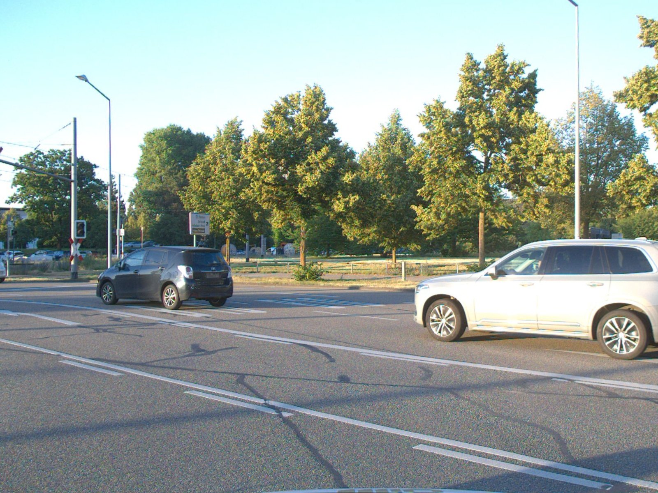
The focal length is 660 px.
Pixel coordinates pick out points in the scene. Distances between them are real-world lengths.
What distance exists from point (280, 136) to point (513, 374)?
83.0 ft

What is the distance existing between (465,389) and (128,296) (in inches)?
520

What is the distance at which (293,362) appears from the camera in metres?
9.23

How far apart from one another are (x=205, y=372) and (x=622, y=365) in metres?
5.70

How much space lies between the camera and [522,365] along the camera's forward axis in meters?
9.08

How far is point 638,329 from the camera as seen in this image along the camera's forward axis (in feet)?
31.6

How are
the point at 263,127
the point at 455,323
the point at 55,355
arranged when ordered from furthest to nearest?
the point at 263,127, the point at 455,323, the point at 55,355

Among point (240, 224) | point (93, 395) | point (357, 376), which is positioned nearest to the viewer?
point (93, 395)

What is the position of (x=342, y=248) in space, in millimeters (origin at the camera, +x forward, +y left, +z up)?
(78217, -1592, -190)

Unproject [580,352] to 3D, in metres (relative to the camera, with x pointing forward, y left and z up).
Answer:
(10.35, -3.98, -1.59)

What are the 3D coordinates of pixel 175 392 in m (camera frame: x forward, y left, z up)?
(7.15, 1.63, -1.48)

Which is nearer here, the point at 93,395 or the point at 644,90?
the point at 93,395

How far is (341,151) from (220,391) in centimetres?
2695

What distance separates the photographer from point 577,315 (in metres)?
10.2

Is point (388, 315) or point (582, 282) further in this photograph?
point (388, 315)

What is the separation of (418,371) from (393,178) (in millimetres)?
30867

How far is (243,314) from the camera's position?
641 inches

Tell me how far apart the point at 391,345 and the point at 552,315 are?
2.62m

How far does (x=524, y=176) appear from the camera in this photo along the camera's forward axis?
1015 inches

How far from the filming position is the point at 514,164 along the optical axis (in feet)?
89.3

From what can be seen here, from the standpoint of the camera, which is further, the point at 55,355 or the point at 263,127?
the point at 263,127

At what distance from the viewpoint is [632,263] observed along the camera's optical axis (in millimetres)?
9876

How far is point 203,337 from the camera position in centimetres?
1175
